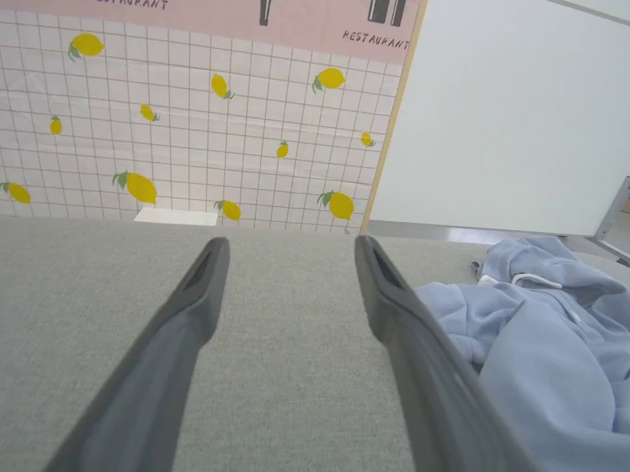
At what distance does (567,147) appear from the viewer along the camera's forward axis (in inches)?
50.24

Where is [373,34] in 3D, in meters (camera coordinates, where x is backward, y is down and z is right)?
(-0.787, -0.501, 0.145)

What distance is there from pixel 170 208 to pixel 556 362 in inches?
36.06

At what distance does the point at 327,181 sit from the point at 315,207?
8.8cm

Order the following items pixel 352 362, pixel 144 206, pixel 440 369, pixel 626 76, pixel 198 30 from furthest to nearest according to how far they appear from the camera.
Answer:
pixel 626 76
pixel 144 206
pixel 198 30
pixel 352 362
pixel 440 369

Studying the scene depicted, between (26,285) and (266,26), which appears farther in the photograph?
(266,26)

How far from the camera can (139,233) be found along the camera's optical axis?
1.267 ft

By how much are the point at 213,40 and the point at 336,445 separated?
0.829 m

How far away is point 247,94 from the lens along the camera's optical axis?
79.4cm

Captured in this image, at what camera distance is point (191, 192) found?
0.898 metres

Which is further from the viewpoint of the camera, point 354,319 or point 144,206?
point 144,206

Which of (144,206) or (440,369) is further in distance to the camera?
(144,206)

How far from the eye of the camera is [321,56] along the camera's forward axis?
0.787 metres

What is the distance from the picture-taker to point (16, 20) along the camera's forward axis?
2.000 ft

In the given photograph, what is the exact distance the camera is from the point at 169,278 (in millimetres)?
309

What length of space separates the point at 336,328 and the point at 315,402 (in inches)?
2.95

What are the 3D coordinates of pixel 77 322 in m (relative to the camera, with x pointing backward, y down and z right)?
(-0.240, 0.071, -0.192)

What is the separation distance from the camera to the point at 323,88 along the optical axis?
82.5 centimetres

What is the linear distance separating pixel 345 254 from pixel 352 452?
0.246m

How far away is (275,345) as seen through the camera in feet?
0.861

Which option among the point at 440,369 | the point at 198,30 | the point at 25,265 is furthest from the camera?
the point at 198,30

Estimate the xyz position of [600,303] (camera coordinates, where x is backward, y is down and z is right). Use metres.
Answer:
(-0.347, 0.069, 0.289)

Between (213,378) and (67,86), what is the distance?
0.856 m
